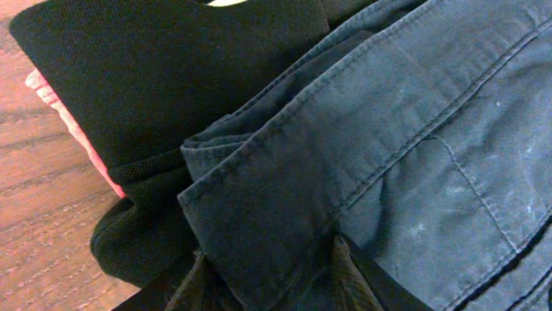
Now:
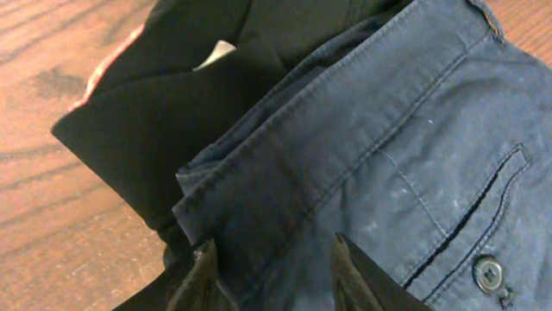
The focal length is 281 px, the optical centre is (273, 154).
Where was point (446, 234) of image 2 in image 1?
[516, 249]
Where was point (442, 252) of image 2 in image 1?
[511, 272]
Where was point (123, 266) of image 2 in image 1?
[97, 272]
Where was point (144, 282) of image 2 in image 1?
[123, 293]
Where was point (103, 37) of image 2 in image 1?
out of view
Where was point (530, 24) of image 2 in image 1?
out of view
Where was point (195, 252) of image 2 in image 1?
on the gripper
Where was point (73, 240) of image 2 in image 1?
[33, 236]
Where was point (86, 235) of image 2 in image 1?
[51, 230]
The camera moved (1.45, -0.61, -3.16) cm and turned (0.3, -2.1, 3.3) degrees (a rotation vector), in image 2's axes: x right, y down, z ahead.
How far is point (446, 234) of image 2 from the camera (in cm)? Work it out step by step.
In image 1: (516, 249)
Lens distortion: small
With the camera's turn undone = (516, 249) rotated by (-0.3, 2.1, -3.3) degrees = (540, 239)
Parallax in x = 540 - 446 = 94 px
Pixels from centre = 540 - 273 = 267 px
Depth = (focal length * move right - pixels from centre * move ahead) / parallax = (281 * 1.45 - 267 * (-3.16)) / 94 = (407.45 - (-843.72)) / 94 = 1251.17 / 94 = 13.3 cm
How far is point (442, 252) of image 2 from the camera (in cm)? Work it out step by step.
In image 1: (511, 272)
Lens distortion: small
With the camera's turn undone = (511, 272) rotated by (-0.3, 2.1, -3.3) degrees = (537, 263)
Parallax in x = 537 - 442 = 95 px
Pixels from centre = 537 - 273 = 264 px
Depth = (focal length * move right - pixels from centre * move ahead) / parallax = (281 * 1.45 - 264 * (-3.16)) / 95 = (407.45 - (-834.24)) / 95 = 1241.69 / 95 = 13.1 cm
